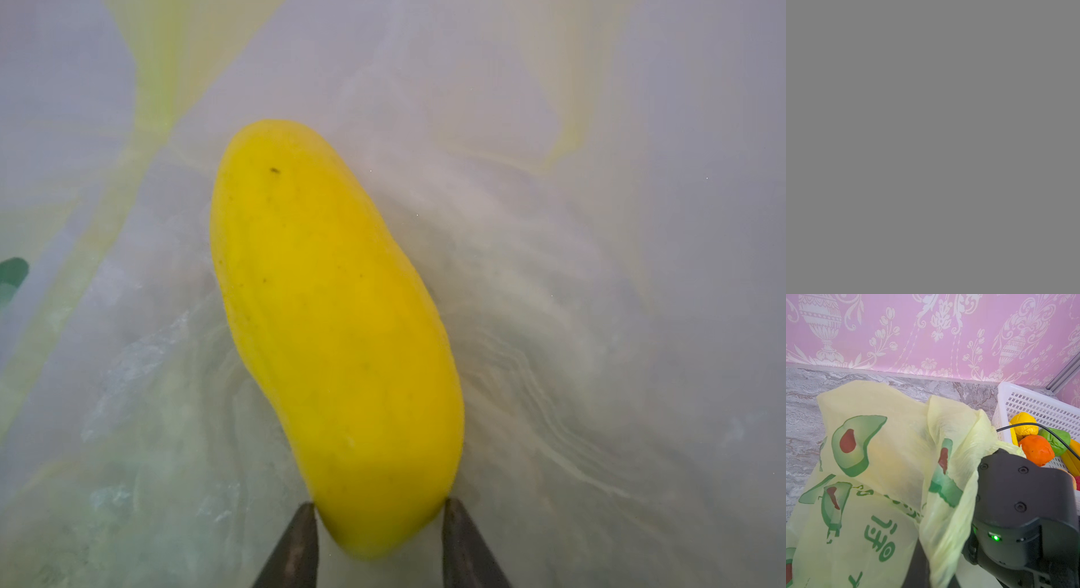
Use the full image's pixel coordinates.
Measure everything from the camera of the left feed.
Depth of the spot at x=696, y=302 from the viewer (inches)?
5 inches.
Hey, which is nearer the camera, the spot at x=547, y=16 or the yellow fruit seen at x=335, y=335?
The yellow fruit seen at x=335, y=335.
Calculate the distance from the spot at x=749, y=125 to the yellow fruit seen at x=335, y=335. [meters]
0.16 meters.
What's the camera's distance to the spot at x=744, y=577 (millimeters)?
96 millimeters.
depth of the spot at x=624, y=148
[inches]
6 inches.
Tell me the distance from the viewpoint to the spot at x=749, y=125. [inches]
6 inches.
